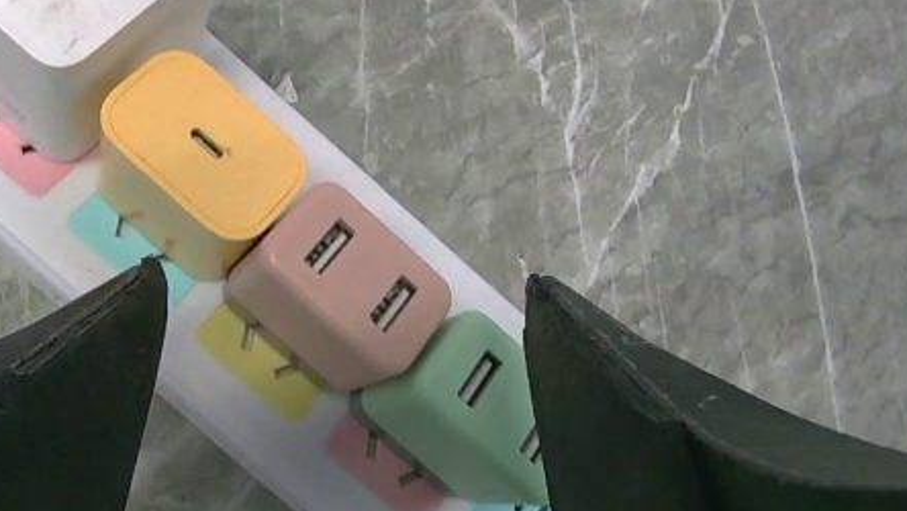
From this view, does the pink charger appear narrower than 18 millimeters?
no
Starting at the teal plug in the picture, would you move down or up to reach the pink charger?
up
